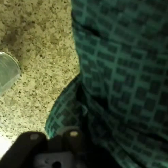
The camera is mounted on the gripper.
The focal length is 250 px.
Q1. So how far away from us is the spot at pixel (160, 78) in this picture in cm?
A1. 12.2

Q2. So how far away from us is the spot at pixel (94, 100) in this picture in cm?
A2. 13.7

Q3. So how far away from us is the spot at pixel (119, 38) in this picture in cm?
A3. 12.3

